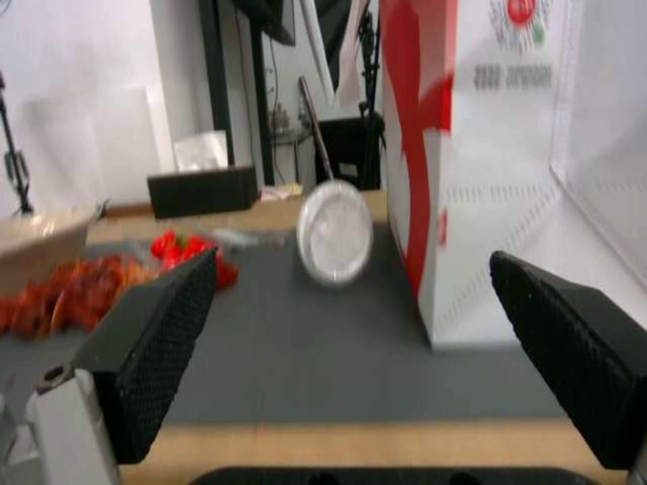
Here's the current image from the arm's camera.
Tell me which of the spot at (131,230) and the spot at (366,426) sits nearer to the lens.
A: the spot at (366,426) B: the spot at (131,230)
A

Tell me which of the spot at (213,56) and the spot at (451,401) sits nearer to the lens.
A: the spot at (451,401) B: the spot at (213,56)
A

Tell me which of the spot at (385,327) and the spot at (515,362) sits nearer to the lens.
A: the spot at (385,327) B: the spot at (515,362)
B

